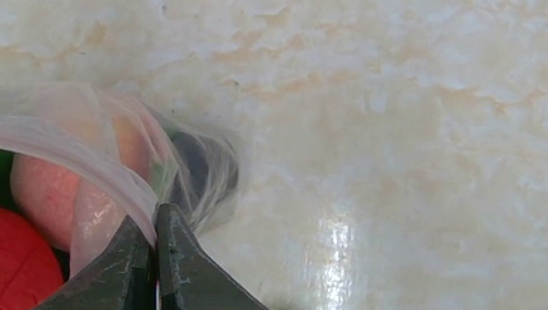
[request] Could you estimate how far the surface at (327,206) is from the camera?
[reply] 41.5 cm
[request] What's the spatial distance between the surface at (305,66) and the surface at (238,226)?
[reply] 13.1 cm
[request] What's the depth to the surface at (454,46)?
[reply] 43.9 cm
